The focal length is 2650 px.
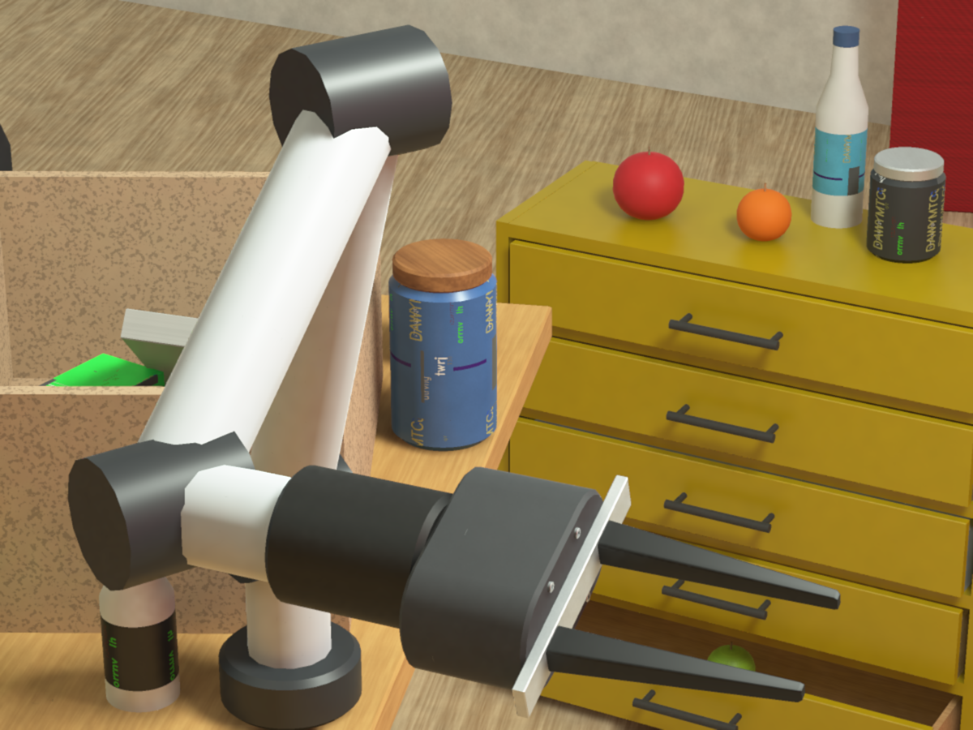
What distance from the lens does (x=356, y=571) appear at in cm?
121.4

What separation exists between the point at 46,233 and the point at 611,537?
0.902 m

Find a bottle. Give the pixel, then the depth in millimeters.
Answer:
(140, 646), 1604 millimeters

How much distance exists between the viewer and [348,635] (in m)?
1.637

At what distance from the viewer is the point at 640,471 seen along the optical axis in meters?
3.129

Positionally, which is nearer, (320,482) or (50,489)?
(320,482)

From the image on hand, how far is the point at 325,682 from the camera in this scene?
1593 millimetres

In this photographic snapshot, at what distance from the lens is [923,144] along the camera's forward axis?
15.497 ft

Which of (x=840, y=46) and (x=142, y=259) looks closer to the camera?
(x=142, y=259)

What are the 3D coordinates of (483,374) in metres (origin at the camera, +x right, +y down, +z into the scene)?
(-0.002, 0.007, 1.934)

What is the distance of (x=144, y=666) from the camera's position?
5.282ft

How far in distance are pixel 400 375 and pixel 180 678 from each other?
35.9 centimetres

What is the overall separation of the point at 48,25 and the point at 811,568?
321.9 centimetres

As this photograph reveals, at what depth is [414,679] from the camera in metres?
3.302

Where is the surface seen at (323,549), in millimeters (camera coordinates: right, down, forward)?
(-75, 85, 1219)

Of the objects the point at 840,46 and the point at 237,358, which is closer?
the point at 237,358

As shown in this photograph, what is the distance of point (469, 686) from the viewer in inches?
129.34

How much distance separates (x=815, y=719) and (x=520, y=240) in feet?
2.154
